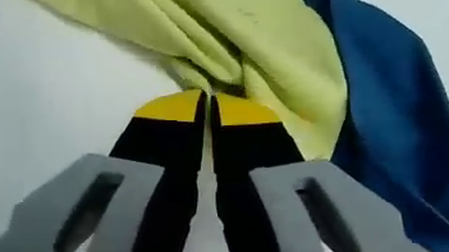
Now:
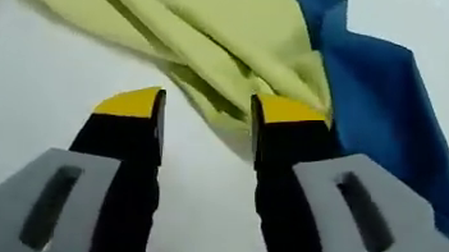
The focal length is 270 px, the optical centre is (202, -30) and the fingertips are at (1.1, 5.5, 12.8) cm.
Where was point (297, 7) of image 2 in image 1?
out of view
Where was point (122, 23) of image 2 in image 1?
out of view
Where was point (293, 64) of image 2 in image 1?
[285, 33]
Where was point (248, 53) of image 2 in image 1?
[232, 24]
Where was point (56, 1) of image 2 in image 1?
out of view
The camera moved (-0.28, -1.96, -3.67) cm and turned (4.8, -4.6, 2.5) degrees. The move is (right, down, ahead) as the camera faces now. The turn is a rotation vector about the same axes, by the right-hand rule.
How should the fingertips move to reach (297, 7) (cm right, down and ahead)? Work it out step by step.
In image 1: out of view, so can't triangulate
Depth by eye ≈ 22.8 cm
Right of the camera ≈ 8.4 cm
Down from the camera ≈ 3.2 cm
From the fingertips = (right, down, depth) - fingertips = (8.4, 3.2, 22.8) - (1.1, 5.5, 12.8) = (7.3, -2.3, 10.0) cm
Between the fingers? no
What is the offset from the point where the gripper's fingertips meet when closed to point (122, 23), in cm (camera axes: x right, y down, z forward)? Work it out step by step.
In image 1: out of view, so can't triangulate
Depth by eye ≈ 21.2 cm
Right of the camera ≈ -6.6 cm
Down from the camera ≈ 4.4 cm
From the fingertips = (right, down, depth) - fingertips = (-6.6, 4.4, 21.2) - (1.1, 5.5, 12.8) = (-7.7, -1.1, 8.4) cm
Between the fingers? no
